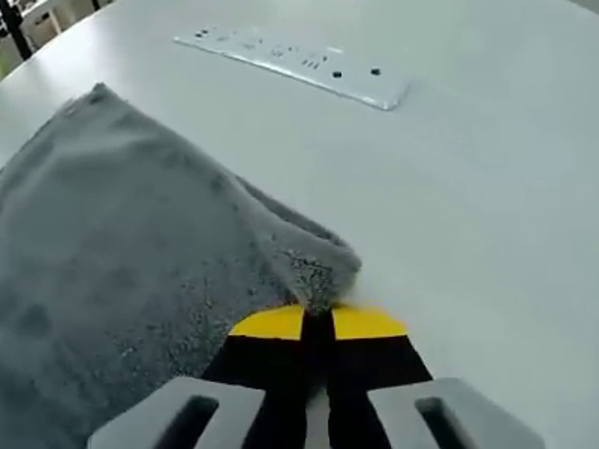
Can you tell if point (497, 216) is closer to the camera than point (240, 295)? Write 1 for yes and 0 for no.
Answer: 0
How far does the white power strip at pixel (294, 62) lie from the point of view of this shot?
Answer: 0.27 meters
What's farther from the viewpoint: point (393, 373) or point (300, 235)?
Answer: point (300, 235)
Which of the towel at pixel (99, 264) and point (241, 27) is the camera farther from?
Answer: point (241, 27)
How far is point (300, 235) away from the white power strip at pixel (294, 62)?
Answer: 0.20 meters
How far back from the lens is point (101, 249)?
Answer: 0.16 meters
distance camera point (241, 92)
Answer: 0.25 meters
